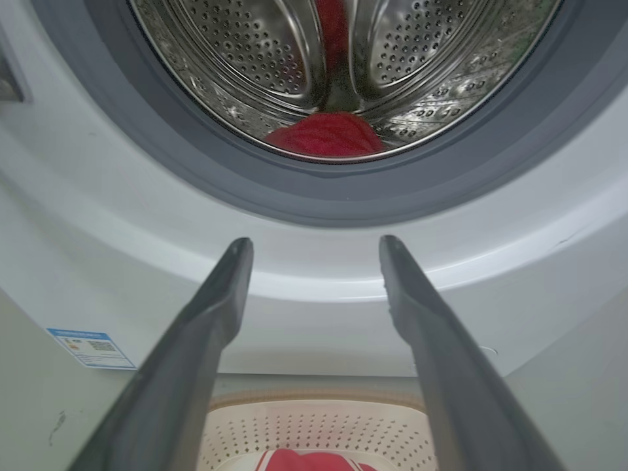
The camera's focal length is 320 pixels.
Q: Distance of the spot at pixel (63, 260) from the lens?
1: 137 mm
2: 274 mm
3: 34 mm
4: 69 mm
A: 2: 274 mm
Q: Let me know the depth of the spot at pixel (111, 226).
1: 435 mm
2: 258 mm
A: 2: 258 mm
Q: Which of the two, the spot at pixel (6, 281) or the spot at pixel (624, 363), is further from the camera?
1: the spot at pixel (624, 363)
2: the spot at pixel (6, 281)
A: 1: the spot at pixel (624, 363)
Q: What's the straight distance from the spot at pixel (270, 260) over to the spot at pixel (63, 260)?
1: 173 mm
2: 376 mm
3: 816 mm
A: 1: 173 mm
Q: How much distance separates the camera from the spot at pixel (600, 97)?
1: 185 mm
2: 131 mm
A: 1: 185 mm
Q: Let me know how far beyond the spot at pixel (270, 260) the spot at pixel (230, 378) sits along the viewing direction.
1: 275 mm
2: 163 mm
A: 2: 163 mm
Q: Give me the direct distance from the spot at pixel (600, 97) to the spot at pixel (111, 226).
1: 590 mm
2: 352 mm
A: 2: 352 mm
